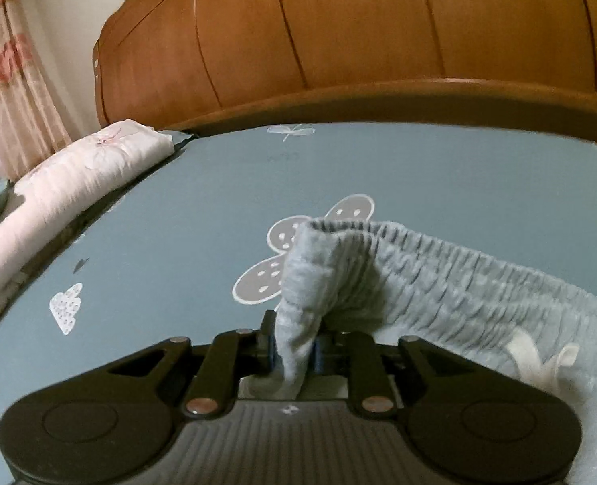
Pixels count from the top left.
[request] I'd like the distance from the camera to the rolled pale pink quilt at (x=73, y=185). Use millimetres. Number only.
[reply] 510
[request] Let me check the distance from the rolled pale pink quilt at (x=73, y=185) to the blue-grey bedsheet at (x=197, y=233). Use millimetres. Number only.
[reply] 413
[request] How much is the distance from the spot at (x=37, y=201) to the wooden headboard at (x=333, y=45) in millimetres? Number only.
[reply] 671
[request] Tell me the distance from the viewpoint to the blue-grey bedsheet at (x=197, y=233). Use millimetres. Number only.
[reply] 358
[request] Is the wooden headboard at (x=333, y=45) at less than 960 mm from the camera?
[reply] Yes
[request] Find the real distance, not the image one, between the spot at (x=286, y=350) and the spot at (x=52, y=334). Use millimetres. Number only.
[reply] 387
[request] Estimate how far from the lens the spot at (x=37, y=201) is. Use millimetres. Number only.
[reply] 456
